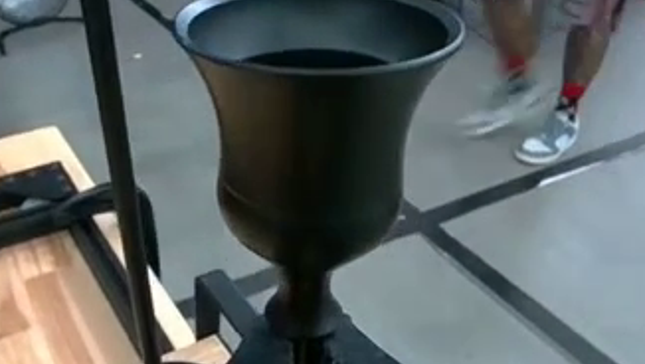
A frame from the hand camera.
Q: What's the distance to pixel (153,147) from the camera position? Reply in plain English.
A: About 226cm from the camera.
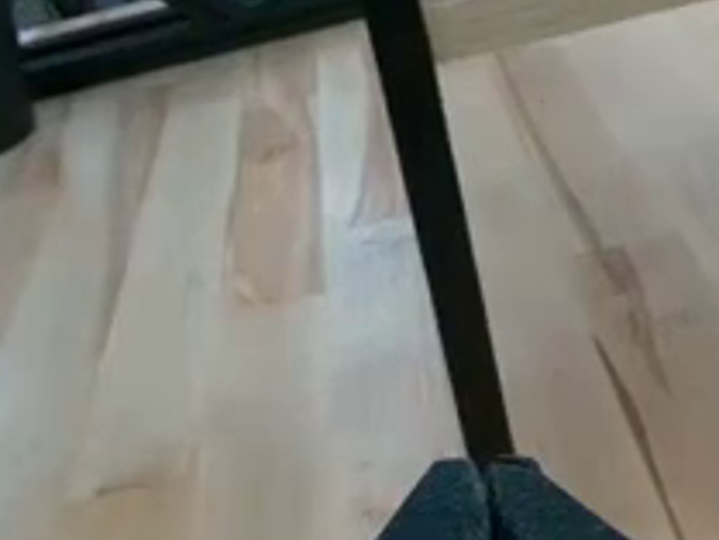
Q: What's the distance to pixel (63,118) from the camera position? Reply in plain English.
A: About 69cm from the camera.
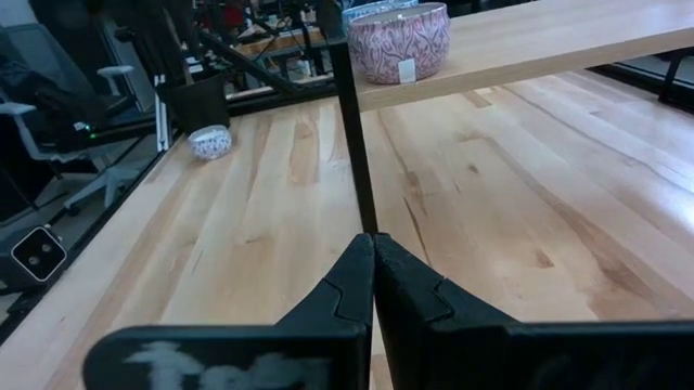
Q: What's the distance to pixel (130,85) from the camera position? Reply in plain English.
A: About 243cm from the camera.
